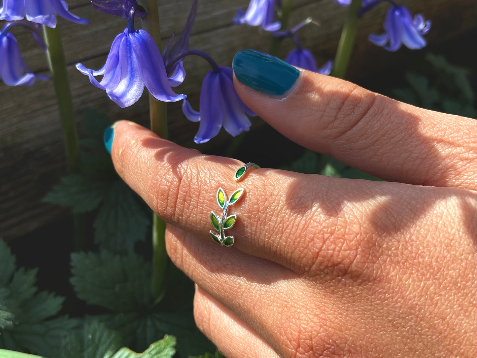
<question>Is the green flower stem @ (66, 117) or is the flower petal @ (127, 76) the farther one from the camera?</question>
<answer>the green flower stem</answer>
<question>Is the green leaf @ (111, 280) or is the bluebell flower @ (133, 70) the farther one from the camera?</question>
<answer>the green leaf</answer>
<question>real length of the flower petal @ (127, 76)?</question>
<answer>17 millimetres</answer>
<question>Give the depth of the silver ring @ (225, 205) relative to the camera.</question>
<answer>159 millimetres</answer>
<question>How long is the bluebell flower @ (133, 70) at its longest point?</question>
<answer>26 millimetres</answer>
